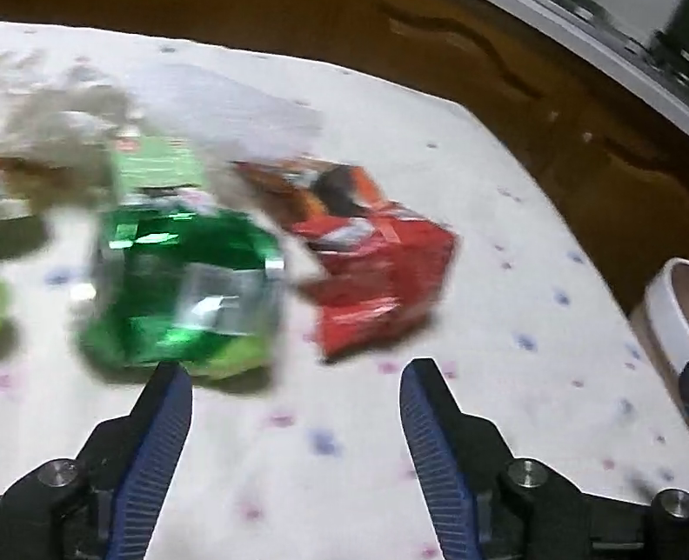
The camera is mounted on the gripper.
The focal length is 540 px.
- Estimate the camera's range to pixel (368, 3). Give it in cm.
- 84.1 centimeters.
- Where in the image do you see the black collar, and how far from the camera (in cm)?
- Not visible.
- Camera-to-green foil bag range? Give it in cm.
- 20.6 centimeters.
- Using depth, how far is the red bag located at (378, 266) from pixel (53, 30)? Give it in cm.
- 34.6 centimeters.
